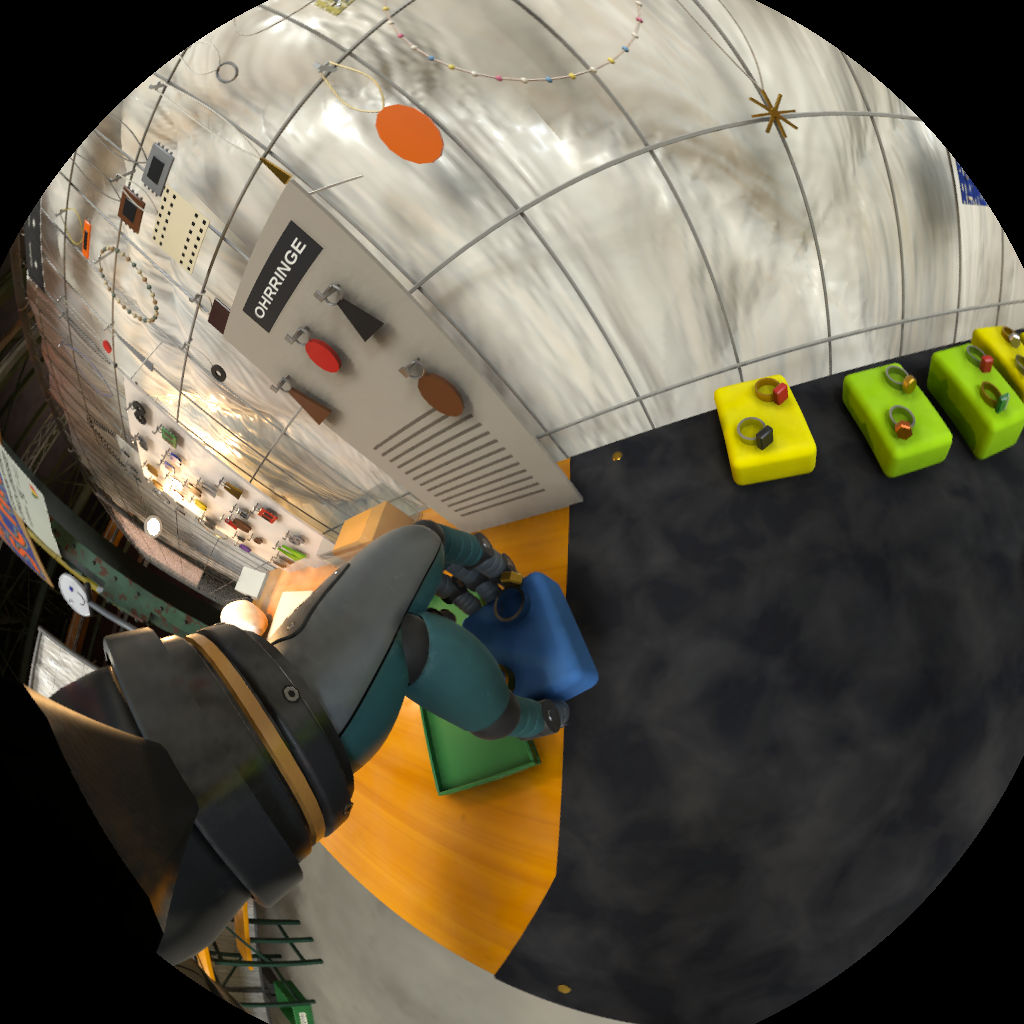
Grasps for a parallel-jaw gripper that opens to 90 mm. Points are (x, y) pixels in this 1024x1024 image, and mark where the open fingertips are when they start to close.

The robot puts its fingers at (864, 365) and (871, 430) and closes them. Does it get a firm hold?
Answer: No

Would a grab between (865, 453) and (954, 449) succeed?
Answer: Yes

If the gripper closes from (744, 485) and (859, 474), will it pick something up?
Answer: No

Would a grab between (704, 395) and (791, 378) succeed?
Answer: No

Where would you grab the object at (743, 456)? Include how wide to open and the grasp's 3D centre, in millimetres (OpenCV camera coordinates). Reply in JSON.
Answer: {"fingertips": [[711, 442], [812, 420]], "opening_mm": 87, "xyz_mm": [188, -60, 202]}

